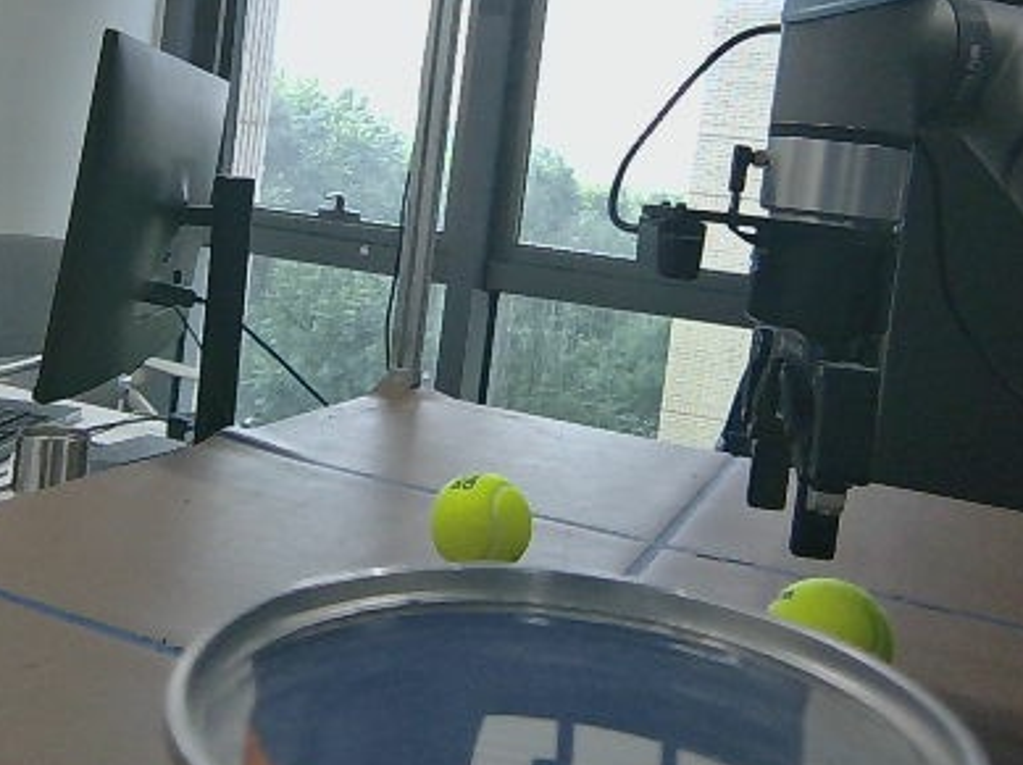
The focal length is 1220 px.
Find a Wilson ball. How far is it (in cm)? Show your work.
Location: (482, 513)
Endpoints: (432, 517), (529, 517)
Apparent size = 529 - 432 = 97 px
Actual size: about 6.3 cm
Distance from the camera = focal length * actual size / apparent size = 1220 * 6.3 / 97 = 79.2 cm
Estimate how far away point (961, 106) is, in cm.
62.6
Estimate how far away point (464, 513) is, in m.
0.778
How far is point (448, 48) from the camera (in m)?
1.402
